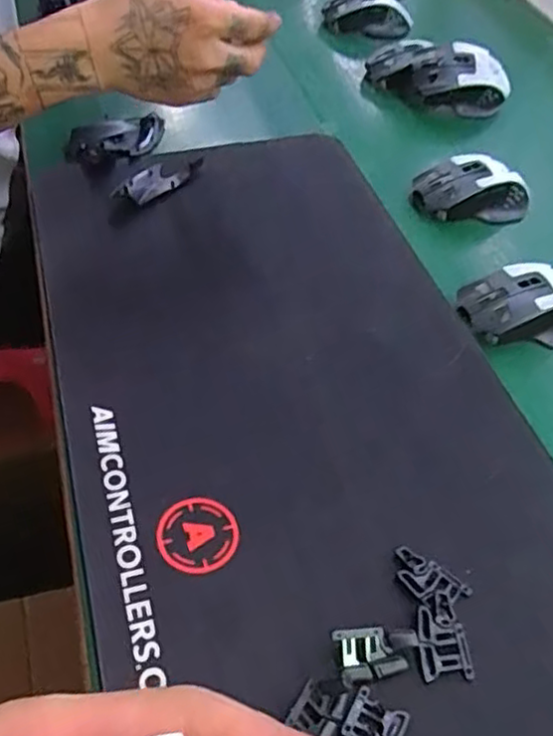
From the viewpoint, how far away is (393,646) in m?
0.347

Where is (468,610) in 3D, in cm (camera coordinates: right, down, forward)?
(10.6, 13.4, 37.2)

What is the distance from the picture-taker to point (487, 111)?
78.7 cm

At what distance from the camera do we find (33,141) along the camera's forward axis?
664 mm

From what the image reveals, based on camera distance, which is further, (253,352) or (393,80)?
(393,80)

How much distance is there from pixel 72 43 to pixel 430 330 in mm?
337

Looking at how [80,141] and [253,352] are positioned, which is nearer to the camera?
[253,352]

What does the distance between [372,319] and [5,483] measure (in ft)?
1.548

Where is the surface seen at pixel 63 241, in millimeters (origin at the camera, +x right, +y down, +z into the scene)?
(-182, -108, 561)

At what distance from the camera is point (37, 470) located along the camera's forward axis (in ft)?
2.405

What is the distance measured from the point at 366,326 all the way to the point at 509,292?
11.5 cm

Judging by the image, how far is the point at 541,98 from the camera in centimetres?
106.9

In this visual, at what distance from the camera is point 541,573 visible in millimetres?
393

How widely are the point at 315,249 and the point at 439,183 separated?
0.156 metres

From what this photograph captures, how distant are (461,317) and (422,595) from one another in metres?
0.245

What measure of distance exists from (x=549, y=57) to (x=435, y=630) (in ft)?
3.279

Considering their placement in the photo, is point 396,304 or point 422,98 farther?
point 422,98

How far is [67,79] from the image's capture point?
1.608 feet

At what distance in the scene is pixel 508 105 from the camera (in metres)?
1.100

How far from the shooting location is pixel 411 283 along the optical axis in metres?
0.548

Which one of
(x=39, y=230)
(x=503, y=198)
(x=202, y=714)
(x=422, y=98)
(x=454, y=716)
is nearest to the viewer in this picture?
(x=202, y=714)

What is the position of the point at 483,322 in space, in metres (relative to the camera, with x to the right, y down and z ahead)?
(0.158, -0.034, 0.526)

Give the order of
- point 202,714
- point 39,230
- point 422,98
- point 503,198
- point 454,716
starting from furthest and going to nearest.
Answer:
point 422,98 → point 503,198 → point 39,230 → point 454,716 → point 202,714
